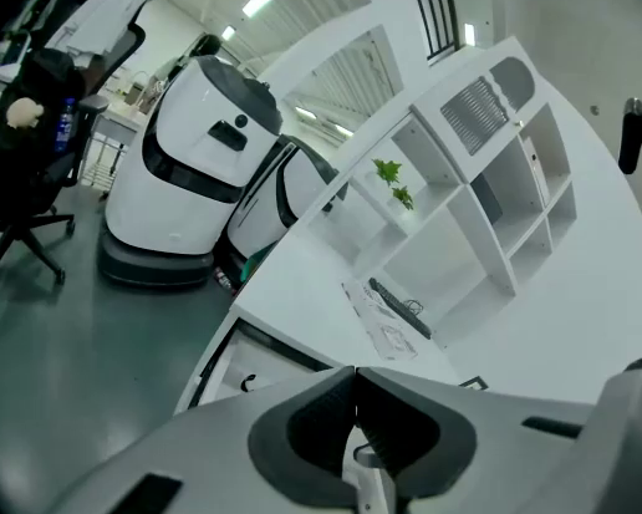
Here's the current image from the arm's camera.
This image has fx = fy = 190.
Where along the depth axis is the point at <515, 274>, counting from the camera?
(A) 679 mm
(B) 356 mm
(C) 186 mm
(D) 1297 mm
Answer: (A)
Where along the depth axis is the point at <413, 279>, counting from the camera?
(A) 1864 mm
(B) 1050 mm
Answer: (B)
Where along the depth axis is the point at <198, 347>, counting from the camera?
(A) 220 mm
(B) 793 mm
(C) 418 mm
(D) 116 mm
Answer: (B)
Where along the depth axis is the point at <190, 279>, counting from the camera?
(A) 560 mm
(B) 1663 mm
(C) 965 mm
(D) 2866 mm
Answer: (C)
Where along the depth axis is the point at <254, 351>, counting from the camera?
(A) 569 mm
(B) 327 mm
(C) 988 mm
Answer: (B)
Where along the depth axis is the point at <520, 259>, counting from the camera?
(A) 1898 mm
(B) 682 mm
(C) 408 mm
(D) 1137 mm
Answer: (B)
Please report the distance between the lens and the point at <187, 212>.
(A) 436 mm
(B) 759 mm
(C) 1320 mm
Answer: (B)
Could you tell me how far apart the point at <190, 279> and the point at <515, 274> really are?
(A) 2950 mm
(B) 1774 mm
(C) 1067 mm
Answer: (B)
